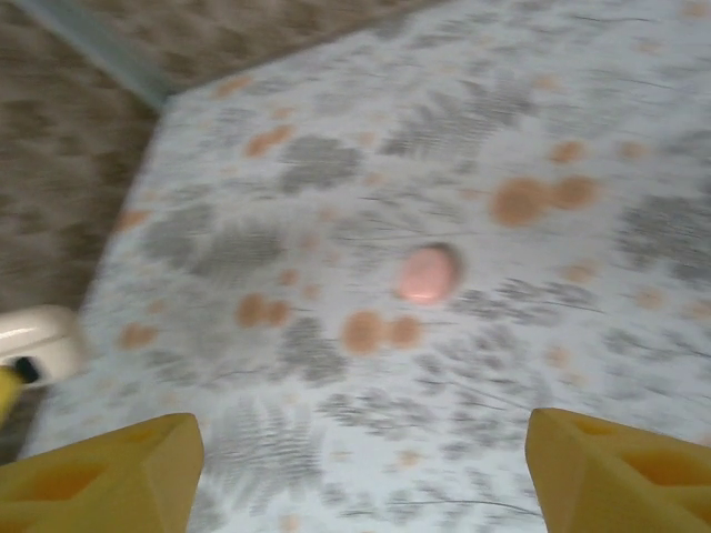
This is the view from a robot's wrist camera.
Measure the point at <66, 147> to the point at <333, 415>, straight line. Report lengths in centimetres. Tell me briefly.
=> About 65.5 centimeters.
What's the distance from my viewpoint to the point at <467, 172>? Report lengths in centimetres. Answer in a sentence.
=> The point at <467, 172> sits about 39.5 centimeters away.
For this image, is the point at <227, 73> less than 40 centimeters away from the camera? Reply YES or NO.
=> NO
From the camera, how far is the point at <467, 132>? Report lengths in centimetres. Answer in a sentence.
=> The depth is 41.2 centimeters.
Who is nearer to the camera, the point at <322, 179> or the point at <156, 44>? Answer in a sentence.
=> The point at <322, 179> is nearer the lens.
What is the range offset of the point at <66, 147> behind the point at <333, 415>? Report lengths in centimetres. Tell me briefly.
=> Roughly 33.5 centimeters farther from the camera.
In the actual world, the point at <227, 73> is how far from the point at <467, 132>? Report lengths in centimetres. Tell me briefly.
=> Around 50.2 centimeters.
